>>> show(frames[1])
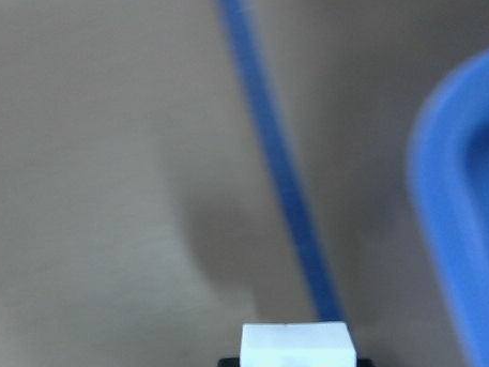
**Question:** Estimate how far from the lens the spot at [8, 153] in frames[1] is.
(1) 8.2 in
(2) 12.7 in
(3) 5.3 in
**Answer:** (1) 8.2 in

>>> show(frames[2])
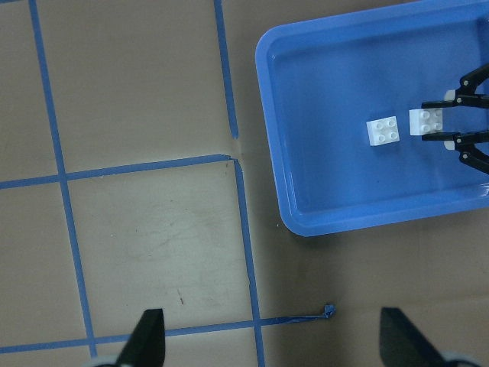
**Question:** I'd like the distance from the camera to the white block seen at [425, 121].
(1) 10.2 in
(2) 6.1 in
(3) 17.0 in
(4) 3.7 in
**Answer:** (3) 17.0 in

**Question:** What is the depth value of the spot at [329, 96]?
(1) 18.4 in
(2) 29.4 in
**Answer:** (1) 18.4 in

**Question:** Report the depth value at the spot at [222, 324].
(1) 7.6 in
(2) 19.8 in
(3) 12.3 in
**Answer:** (2) 19.8 in

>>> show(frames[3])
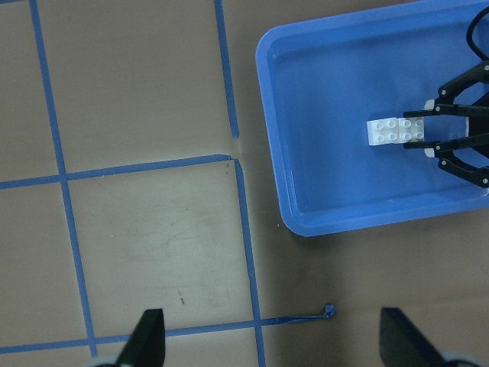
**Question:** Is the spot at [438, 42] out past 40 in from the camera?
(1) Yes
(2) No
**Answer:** (2) No

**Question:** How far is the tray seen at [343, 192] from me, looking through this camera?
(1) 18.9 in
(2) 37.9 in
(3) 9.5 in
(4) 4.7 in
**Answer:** (1) 18.9 in

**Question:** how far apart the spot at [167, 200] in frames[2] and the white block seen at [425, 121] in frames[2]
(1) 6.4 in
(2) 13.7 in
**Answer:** (2) 13.7 in

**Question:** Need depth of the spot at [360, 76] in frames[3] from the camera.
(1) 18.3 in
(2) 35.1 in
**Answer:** (1) 18.3 in

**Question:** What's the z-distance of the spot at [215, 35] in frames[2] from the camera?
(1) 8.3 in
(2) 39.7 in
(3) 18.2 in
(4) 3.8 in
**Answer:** (3) 18.2 in

